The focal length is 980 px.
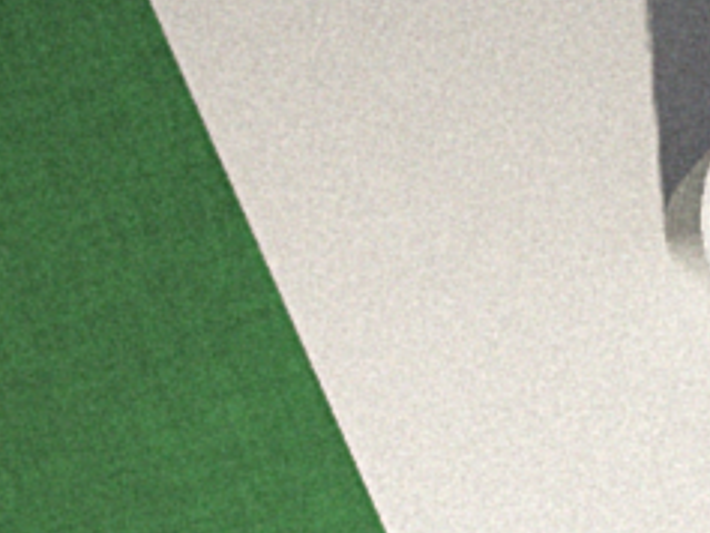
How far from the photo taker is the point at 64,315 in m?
0.378

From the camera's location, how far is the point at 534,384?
35.5 cm

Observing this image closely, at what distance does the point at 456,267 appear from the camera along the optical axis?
35.8 cm

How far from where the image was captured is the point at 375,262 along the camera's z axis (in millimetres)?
362

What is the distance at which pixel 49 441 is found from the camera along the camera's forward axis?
379 millimetres

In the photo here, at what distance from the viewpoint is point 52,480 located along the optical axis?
379 mm

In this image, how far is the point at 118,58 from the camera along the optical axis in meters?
0.374

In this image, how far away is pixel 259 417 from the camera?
0.369 meters
